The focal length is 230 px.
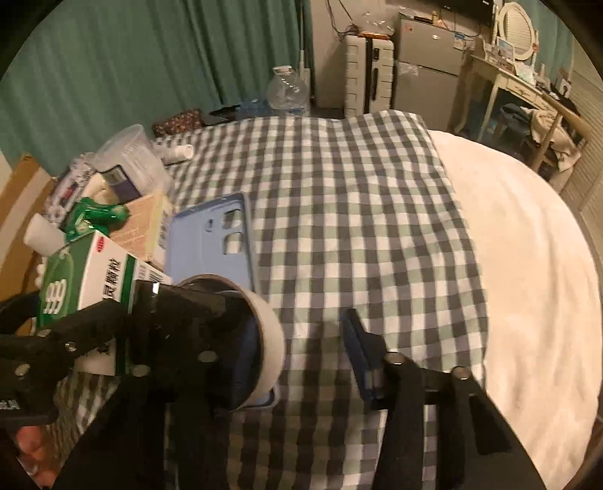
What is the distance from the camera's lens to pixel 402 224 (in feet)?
0.541

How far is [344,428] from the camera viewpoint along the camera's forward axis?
0.338 feet

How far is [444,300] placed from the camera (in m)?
0.130

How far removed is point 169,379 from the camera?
0.061 m

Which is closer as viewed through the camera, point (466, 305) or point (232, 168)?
point (466, 305)

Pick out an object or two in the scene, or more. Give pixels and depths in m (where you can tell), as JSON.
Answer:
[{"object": "phone case", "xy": [211, 241], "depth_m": 0.176}, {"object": "round white table", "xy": [528, 283]}, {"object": "checked cloth", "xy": [358, 211], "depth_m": 0.175}]

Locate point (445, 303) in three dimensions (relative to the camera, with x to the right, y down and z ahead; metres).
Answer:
(0.094, 0.033, 0.129)

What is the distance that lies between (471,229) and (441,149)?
0.368 ft

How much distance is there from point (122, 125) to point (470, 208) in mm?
1512

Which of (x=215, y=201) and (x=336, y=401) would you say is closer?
(x=336, y=401)

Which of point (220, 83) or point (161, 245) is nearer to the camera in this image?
point (161, 245)

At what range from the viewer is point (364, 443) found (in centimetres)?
9.5

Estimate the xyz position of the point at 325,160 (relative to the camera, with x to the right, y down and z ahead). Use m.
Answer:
(0.023, -0.088, 0.207)

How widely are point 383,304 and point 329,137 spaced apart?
180mm

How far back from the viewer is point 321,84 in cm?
140.9

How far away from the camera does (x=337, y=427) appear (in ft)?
0.343

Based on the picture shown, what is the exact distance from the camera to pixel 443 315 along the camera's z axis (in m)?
0.125

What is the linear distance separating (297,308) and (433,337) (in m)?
0.089
